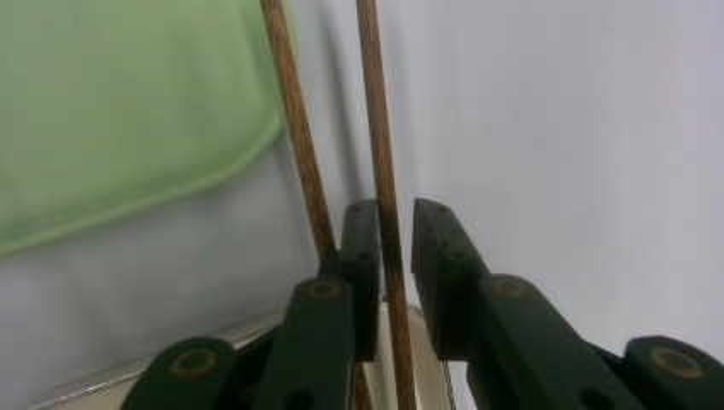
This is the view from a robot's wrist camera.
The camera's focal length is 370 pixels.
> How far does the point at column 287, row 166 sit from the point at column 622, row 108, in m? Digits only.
0.132
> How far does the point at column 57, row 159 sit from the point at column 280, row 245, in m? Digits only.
0.062
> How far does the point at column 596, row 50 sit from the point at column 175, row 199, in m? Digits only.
0.152
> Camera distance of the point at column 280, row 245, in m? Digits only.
0.120
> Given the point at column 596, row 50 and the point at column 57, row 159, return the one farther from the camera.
point at column 596, row 50
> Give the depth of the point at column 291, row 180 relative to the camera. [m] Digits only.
0.115
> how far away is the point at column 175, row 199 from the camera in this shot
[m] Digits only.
0.107
